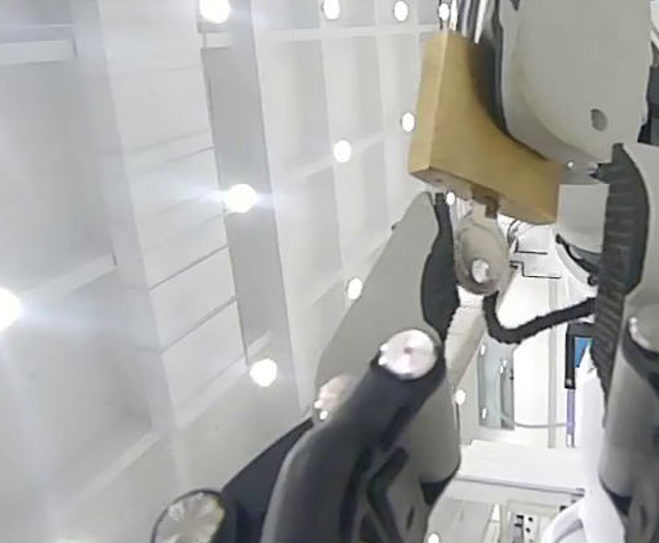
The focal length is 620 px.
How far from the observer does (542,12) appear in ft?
0.403

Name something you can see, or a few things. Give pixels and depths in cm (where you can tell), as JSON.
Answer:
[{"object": "padlock", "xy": [468, 127], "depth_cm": 12.8}, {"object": "small silver key", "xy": [479, 251]}]

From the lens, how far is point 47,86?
11.465 ft

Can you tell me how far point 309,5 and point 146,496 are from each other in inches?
142.15

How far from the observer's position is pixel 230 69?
14.642 feet

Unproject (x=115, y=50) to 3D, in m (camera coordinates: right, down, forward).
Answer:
(-1.177, -1.255, 3.731)

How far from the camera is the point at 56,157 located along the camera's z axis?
3594mm

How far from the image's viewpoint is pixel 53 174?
11.814 ft

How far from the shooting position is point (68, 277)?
3745mm

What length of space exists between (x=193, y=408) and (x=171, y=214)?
4.298 ft

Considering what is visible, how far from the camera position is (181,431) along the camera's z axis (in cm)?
447.8

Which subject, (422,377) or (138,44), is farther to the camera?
(138,44)

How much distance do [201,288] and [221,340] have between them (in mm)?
430

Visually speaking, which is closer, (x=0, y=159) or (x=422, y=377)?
(x=422, y=377)

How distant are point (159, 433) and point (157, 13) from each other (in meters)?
2.591

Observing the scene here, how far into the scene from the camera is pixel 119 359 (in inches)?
159.54

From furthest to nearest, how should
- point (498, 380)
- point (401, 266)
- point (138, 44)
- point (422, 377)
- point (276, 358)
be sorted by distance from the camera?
point (498, 380)
point (276, 358)
point (138, 44)
point (401, 266)
point (422, 377)

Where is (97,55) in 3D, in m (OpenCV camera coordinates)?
(-1.250, -1.202, 3.679)
